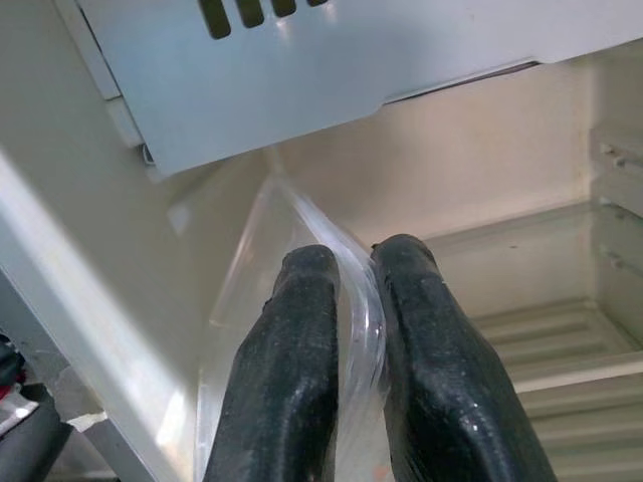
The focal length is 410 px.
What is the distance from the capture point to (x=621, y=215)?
1.394ft

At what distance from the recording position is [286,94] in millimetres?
171

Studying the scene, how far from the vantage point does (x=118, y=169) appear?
19.0 centimetres

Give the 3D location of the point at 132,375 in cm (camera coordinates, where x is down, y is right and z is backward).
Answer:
(6.1, -8.5, -18.1)

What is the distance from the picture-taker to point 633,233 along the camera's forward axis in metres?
0.412

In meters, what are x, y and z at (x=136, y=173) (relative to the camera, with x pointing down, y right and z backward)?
(-0.033, -0.093, -0.202)

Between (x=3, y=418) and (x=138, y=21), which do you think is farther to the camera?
(x=3, y=418)

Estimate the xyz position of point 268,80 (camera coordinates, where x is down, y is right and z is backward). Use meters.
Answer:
(-0.066, -0.022, -0.169)

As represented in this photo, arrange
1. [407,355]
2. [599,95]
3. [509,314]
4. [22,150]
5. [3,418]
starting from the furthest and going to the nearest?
[3,418] → [509,314] → [599,95] → [22,150] → [407,355]

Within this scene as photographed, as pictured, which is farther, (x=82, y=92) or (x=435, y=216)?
(x=435, y=216)

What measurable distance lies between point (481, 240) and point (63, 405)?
42.7 cm

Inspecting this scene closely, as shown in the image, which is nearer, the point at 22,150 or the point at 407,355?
the point at 407,355

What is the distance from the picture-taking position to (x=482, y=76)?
0.541 ft

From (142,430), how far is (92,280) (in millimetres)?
73

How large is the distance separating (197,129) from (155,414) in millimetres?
134

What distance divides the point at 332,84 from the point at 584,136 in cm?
36.4

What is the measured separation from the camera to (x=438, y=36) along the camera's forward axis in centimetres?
15.7

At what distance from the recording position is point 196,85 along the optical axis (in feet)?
0.562

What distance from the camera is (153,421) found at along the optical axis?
188 mm

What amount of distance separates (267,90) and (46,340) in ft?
0.447

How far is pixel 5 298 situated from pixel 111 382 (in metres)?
0.052

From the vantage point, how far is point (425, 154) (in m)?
0.431

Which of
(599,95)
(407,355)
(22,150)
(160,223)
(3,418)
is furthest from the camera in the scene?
(3,418)
